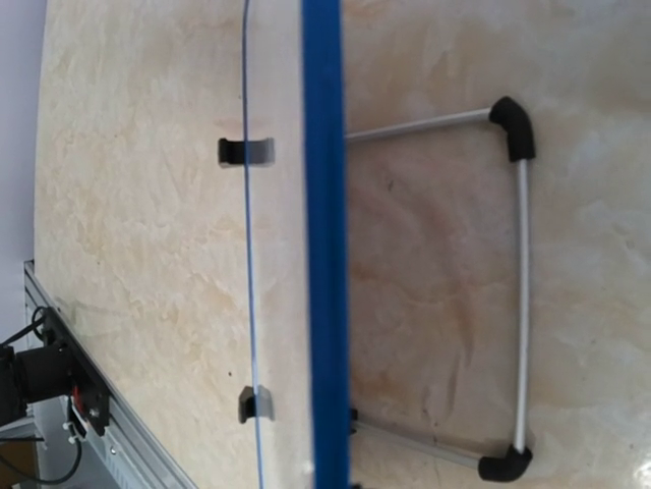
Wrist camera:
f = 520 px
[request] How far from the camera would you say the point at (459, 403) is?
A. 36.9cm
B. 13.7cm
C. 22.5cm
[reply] C
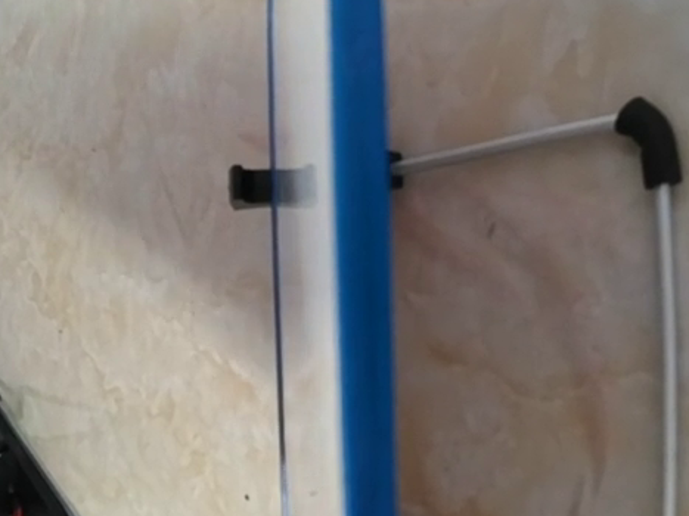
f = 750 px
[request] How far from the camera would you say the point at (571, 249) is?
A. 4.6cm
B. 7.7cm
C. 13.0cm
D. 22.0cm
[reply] D
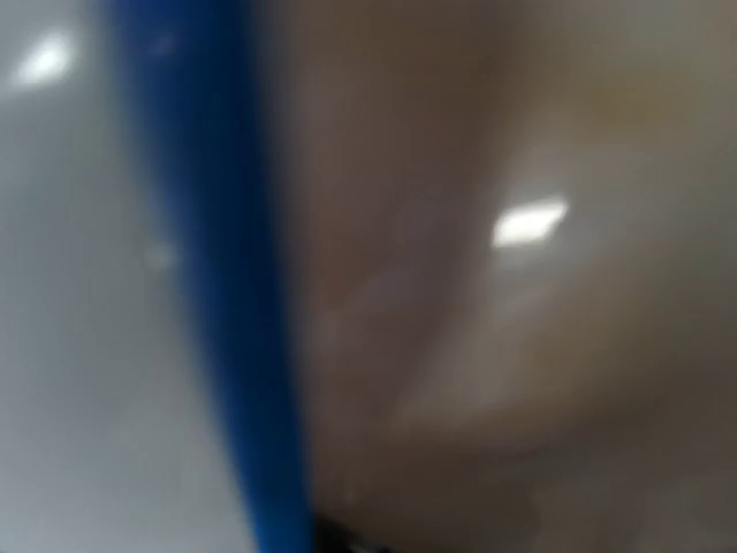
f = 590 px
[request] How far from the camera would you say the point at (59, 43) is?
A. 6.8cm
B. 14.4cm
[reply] A
